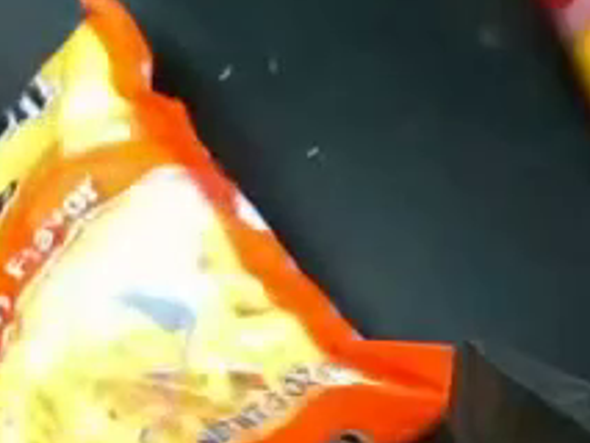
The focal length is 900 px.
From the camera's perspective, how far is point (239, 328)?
0.483ft

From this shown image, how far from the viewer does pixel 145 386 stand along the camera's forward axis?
146mm

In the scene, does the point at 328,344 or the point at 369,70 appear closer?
the point at 328,344

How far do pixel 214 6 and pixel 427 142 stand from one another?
0.07 meters

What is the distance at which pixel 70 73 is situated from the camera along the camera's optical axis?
7.44 inches

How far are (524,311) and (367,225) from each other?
34 millimetres

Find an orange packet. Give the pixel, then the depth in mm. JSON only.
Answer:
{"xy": [153, 341], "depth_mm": 150}

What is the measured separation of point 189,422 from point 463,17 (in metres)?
0.10

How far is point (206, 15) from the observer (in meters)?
0.21

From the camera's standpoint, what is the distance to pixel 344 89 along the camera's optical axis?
0.638ft

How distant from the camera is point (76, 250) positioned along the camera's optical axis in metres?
0.17

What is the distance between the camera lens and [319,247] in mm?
182

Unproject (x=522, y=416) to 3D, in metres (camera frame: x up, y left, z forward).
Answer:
(-0.020, -0.022, 0.095)

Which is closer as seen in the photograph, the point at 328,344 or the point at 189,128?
the point at 328,344

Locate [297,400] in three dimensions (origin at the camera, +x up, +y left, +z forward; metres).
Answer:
(-0.027, 0.000, 0.139)

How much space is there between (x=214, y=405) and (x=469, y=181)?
6.8cm

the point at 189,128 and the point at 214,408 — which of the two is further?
the point at 189,128

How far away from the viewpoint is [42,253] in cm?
16.8
